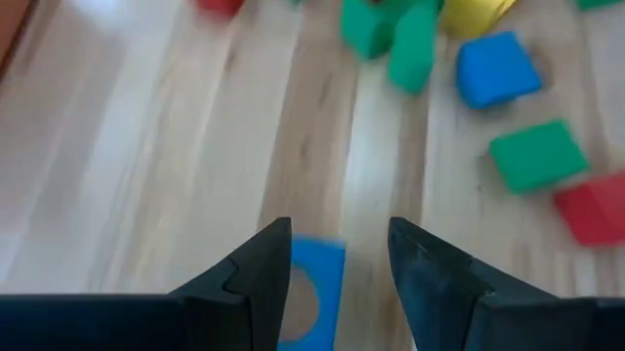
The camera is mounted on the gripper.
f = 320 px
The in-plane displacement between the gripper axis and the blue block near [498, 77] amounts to 3 inches right and 2 inches up.
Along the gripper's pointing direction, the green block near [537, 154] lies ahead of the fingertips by 2 inches.
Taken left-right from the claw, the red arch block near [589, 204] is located 5 inches right.
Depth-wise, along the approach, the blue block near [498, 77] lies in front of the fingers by 3 inches.
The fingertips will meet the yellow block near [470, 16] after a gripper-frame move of 3 inches right, 3 inches up and 4 inches forward.
